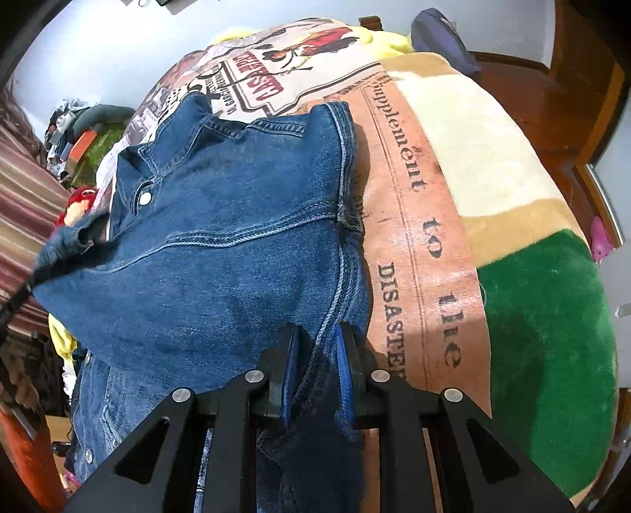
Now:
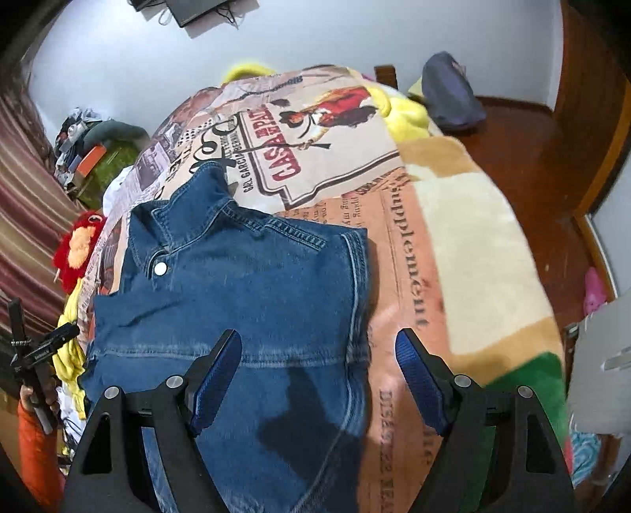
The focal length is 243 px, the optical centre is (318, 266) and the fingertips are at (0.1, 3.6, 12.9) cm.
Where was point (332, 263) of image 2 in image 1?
[315, 138]
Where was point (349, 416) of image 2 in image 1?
[342, 293]
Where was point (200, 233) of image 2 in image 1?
[184, 154]
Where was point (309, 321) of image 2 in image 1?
[293, 190]
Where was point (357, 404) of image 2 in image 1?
[352, 275]
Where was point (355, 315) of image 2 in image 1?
[344, 170]
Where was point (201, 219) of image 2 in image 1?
[185, 141]
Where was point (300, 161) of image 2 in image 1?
[283, 83]
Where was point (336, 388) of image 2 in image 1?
[326, 253]
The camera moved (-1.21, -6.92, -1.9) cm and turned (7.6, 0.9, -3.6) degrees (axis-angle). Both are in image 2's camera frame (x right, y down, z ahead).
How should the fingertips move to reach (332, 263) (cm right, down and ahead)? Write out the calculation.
Same point in image 1: (315, 138)
Lens distortion: too large to triangulate
Estimated depth ~ 17.5 cm
Right of the camera = (x - centre x) * depth / focal length = (332 - 318) * 17.5 / 243 = 1.0 cm
Down from the camera = (y - centre y) * depth / focal length = (263 - 266) * 17.5 / 243 = -0.2 cm
From the fingertips = (right, down, depth) - fingertips = (1.0, -0.2, 17.5) - (0.1, 3.6, 12.9) = (0.9, -3.8, 4.6) cm
Between the fingers? no
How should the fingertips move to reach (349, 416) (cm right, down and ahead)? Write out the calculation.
Same point in image 1: (342, 293)
Lens distortion: too large to triangulate
Estimated depth ~ 13.8 cm
Right of the camera ~ 2.1 cm
Down from the camera ~ 9.9 cm
From the fingertips = (right, down, depth) - fingertips = (2.1, 9.9, 13.8) - (0.1, 3.6, 12.9) = (2.0, 6.3, 0.9) cm
Between the fingers? no
